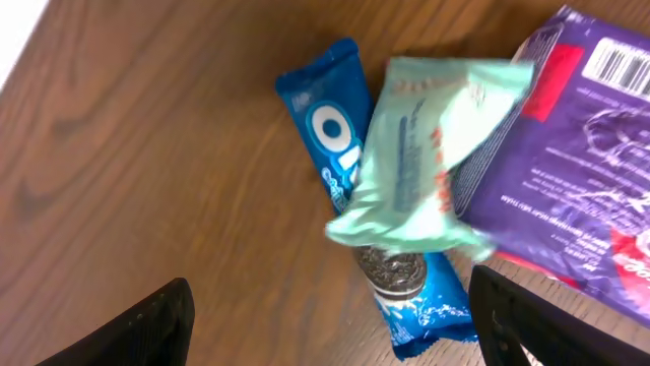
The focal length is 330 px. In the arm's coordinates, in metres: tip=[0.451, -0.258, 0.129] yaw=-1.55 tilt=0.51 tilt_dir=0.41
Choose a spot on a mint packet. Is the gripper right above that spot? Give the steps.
Mint packet: pixel (427, 164)
Spot straight below the gripper: (357, 248)
Gap right in the image: about 0.037 m
Gap up in the image: about 0.046 m
Image right, in the arm's axes = (cos(yaw), sin(yaw)) = (cos(-1.55), sin(-1.55)) = (0.021, -1.000)
Image up, in the arm's axes = (-sin(yaw), cos(yaw)) = (1.000, 0.021)
Move = gap right * image right + gap up * image up = 0.037 * (0.021, -1.000) + 0.046 * (1.000, 0.021) = (0.047, -0.036) m
Goal = tip + move = (0.451, -0.258) + (0.047, -0.036) = (0.498, -0.294) m
Distance to move = sqrt(0.047^2 + (-0.036)^2) = 0.059 m
Lined up (within 0.02 m)? 0.059 >= 0.02, so no
